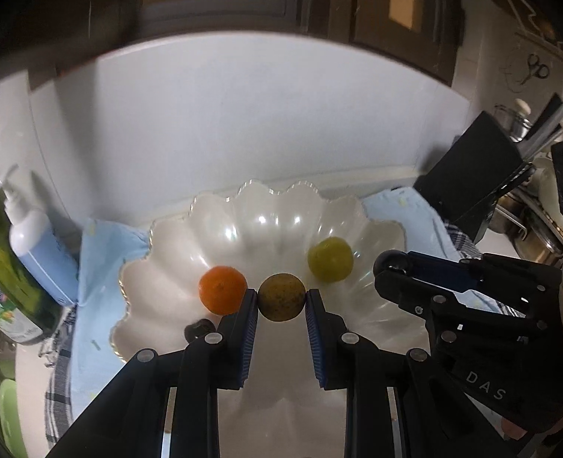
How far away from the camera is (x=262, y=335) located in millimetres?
196

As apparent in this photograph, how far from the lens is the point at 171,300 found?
195 mm

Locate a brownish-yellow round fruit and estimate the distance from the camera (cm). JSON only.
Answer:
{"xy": [282, 297], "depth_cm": 11.2}

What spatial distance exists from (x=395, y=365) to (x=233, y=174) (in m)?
0.254

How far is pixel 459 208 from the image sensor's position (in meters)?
0.317

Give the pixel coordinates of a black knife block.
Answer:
[476,166]

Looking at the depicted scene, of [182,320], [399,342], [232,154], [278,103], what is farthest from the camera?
[232,154]

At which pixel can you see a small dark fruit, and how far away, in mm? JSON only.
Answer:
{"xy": [198, 327], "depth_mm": 173}

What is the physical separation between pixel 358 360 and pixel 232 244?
0.700ft

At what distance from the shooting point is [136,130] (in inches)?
7.06

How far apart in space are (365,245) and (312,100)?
0.181 m

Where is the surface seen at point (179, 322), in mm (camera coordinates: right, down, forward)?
(-95, 86, 185)

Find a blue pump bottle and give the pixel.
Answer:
(34, 241)

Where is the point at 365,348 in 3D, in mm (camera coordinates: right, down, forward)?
(30, 42, 70)

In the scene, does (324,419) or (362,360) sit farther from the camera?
(324,419)

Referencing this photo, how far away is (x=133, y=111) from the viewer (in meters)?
0.166

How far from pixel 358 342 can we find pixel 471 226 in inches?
15.14

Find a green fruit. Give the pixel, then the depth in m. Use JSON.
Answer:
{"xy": [330, 259], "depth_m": 0.220}

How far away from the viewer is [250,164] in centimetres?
26.8

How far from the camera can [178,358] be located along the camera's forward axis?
0.220 feet

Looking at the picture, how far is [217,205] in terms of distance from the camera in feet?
0.829

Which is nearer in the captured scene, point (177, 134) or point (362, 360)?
point (362, 360)

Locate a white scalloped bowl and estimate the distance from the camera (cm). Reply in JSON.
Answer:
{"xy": [172, 267], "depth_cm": 21.1}
